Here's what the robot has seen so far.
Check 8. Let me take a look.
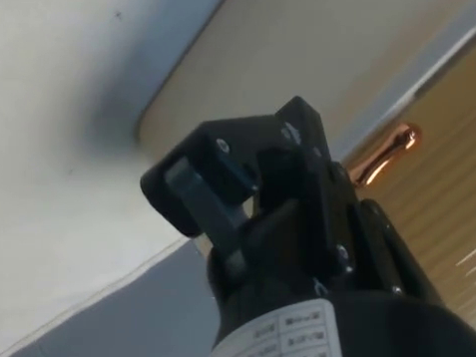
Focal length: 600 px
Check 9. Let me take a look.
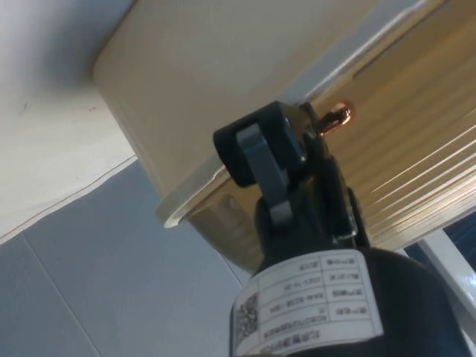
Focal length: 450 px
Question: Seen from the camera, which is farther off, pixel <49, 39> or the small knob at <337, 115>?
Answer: pixel <49, 39>

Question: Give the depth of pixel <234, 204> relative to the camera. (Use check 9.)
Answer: about 12.6 inches

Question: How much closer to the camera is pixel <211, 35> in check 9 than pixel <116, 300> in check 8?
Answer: 41.6 inches

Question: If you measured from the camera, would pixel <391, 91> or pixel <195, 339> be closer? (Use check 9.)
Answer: pixel <391, 91>

